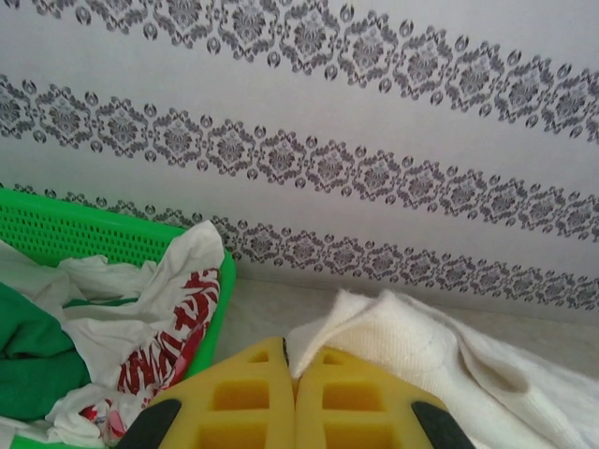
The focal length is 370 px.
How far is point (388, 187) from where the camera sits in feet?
1.516

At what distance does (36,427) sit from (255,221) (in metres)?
0.304

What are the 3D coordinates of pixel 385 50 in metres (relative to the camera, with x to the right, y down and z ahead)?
(0.092, -0.176, 0.365)

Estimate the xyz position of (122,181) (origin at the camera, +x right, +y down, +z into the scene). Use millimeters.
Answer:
(-208, -55, 444)

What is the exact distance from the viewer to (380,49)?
0.364 m

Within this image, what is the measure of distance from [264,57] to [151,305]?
0.905 ft

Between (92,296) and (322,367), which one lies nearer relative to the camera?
(322,367)

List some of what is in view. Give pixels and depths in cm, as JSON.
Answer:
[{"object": "basket", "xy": [56, 229], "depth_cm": 44.5}, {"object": "cream-white t-shirt", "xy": [402, 347], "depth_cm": 8.3}]

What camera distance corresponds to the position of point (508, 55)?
1.217 feet

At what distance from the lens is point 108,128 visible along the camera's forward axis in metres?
0.403

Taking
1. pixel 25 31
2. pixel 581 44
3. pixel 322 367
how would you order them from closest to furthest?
pixel 322 367 < pixel 25 31 < pixel 581 44

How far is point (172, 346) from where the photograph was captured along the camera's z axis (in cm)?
34.4

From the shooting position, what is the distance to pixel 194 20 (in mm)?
343

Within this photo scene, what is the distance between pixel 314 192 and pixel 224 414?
1.351 ft

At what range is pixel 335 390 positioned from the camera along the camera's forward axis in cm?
7.2

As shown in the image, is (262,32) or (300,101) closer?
(262,32)

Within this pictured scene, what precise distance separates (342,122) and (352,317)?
1.166 ft

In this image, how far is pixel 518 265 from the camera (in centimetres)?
55.1
